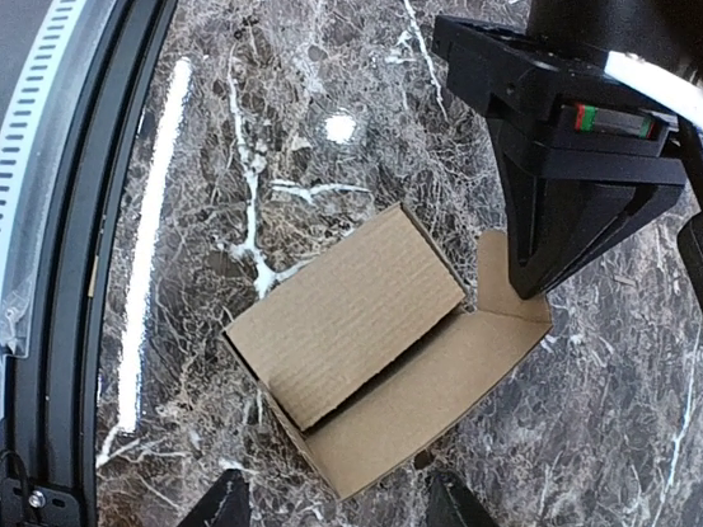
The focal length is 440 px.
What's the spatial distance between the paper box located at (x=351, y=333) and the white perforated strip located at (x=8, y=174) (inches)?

That's roughly 11.6 inches.

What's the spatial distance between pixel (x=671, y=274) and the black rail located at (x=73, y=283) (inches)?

That's roughly 21.9 inches.

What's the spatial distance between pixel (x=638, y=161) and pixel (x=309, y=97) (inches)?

That's roughly 10.6 inches.

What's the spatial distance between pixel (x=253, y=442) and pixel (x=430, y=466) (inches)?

That's roughly 5.2 inches.

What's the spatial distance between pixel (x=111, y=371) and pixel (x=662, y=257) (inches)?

That's roughly 20.4 inches.

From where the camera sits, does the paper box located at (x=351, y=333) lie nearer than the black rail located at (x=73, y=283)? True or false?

True.

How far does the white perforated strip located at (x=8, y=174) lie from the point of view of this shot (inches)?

About 10.3 inches.

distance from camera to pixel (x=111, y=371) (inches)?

The depth is 10.4 inches.

